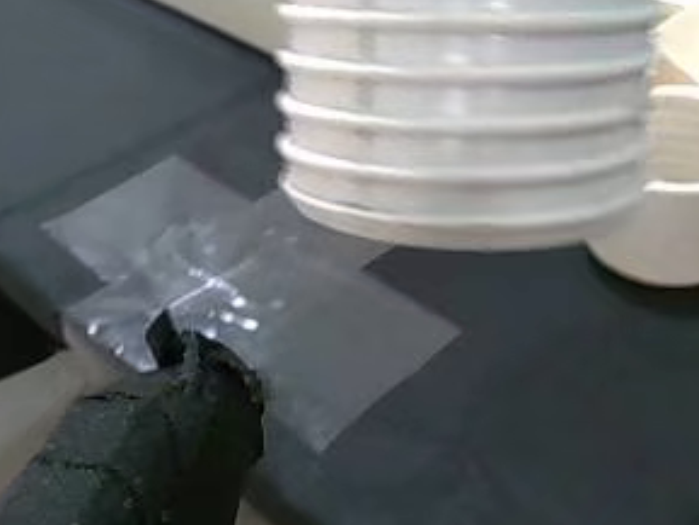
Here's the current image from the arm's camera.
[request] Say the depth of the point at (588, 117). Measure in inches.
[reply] 4.6 inches
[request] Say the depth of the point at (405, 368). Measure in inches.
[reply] 10.2 inches
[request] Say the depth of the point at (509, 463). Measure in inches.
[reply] 9.0 inches
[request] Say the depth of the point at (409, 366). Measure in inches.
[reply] 10.2 inches
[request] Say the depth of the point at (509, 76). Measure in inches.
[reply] 4.4 inches
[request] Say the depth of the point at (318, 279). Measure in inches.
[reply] 11.7 inches
